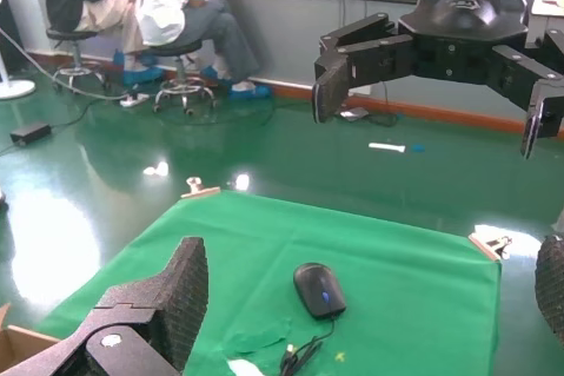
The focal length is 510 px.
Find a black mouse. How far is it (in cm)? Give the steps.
Position in the image: (320, 290)
Edges: (307, 263), (331, 317)
Apparent span = √((331 − 307)² + (317 − 263)²) = 59 px
True span ≈ 8.8 cm
Depth = focal length × true span ÷ apparent span = 510 × 8.8 ÷ 59 = 76.1 cm
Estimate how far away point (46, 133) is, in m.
2.606
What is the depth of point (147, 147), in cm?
255.5
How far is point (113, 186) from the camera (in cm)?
220.7
